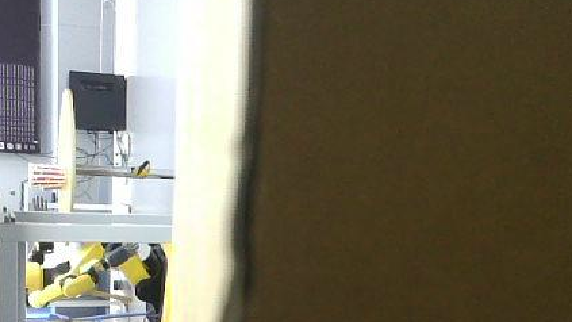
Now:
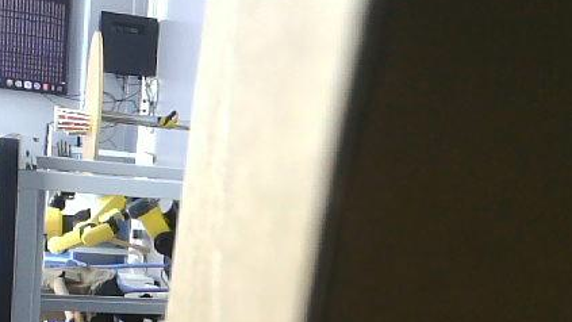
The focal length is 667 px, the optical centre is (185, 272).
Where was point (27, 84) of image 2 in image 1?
[0, 145]
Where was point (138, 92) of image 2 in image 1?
[110, 146]
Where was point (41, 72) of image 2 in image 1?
[13, 132]
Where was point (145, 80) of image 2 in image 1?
[116, 134]
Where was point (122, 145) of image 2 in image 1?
[97, 197]
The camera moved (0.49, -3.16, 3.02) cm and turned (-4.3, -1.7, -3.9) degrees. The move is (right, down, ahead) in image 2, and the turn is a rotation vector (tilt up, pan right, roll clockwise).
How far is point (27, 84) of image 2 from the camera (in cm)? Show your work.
In image 1: (0, 145)
Lens distortion: small
With the camera's turn undone = (0, 145) rotated by (4.3, 1.7, 3.9) degrees = (29, 82)
Shift in x = 29 − 27 = 2 px, too small to triangulate
Depth by eye ≈ 554.6 cm
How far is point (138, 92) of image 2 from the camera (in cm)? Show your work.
In image 1: (110, 146)
Lens distortion: small
With the camera's turn undone = (110, 146) rotated by (4.3, 1.7, 3.9) degrees = (139, 90)
Shift in y = 90 − 92 = -2 px, too small to triangulate
Depth by eye ≈ 535.0 cm
